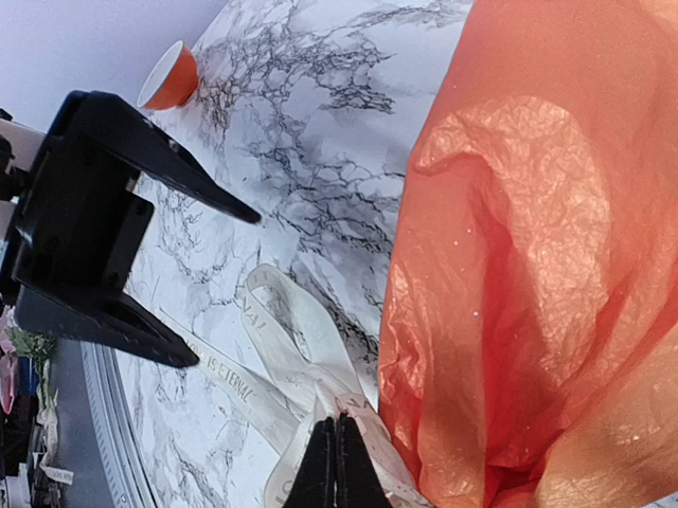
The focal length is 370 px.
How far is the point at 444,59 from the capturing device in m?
0.21

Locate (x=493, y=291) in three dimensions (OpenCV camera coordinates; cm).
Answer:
(5.7, 1.4, 11.9)

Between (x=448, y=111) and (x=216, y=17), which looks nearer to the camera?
(x=448, y=111)

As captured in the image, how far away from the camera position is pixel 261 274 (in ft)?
0.83

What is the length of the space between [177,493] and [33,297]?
23.4cm

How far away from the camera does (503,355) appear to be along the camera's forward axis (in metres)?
0.12

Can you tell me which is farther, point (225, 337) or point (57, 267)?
point (225, 337)

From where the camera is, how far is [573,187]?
0.11 metres

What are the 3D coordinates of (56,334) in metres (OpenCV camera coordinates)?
(-0.107, 0.033, 0.112)

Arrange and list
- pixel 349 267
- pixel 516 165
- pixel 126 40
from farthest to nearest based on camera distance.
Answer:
pixel 126 40 > pixel 349 267 > pixel 516 165

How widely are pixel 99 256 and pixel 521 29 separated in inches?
8.57

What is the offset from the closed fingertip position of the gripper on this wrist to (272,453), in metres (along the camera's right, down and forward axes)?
(-0.037, 0.075, 0.109)

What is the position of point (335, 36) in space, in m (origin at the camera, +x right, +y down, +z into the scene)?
(0.005, -0.198, 0.298)

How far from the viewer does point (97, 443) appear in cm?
37.2

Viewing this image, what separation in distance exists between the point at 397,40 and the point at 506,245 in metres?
0.20

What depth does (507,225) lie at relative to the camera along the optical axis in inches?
5.09

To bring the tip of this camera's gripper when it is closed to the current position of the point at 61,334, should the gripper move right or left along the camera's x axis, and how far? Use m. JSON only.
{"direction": "left", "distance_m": 0.105}

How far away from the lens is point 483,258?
0.12 meters

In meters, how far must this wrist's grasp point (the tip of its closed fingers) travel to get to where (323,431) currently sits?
0.01

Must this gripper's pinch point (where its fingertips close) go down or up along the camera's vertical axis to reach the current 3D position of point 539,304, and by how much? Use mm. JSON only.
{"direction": "up", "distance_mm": 32}

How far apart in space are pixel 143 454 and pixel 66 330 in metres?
0.27

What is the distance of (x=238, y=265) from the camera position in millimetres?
275

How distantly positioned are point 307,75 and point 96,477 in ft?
1.82

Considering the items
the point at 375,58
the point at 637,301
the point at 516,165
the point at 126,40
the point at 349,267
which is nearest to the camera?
the point at 637,301

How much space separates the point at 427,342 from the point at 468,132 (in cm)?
8.5

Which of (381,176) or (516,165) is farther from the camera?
(381,176)

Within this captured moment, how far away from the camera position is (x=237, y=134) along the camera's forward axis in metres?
0.34
